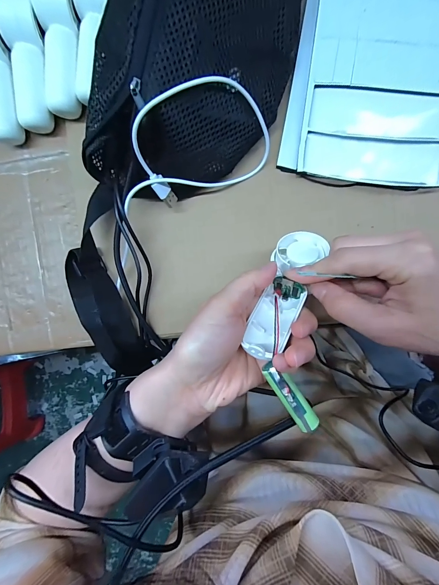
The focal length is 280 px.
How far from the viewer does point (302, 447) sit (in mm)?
297

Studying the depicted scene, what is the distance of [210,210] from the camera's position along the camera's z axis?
0.917 ft

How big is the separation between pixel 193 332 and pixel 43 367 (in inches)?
43.96

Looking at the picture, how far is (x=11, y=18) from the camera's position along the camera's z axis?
9.51 inches

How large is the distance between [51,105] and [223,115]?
16.6cm

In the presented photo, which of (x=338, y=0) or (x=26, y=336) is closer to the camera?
(x=338, y=0)

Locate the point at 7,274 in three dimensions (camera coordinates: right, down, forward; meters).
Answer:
(-0.223, -0.018, 0.293)

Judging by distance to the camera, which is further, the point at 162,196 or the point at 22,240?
the point at 22,240

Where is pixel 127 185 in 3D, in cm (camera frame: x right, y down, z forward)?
(-8.0, -9.3, 24.4)

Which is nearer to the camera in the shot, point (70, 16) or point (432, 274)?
point (432, 274)

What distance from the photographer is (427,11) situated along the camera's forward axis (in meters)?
0.23

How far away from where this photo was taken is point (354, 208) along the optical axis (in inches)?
10.39

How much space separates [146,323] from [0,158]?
0.23 metres

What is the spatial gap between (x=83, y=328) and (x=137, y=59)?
234 mm

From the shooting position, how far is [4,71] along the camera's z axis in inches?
10.05

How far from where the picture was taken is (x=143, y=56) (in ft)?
0.64

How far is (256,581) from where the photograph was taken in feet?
0.47

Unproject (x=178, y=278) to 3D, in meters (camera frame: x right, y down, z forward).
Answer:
(-0.041, -0.014, 0.284)

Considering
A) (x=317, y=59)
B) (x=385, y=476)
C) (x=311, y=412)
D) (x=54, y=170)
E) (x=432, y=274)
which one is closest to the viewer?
(x=432, y=274)

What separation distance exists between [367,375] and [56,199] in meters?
0.44

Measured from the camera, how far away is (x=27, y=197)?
288 millimetres

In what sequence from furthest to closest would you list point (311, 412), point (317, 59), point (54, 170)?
point (54, 170)
point (317, 59)
point (311, 412)

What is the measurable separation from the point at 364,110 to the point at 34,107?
300 millimetres
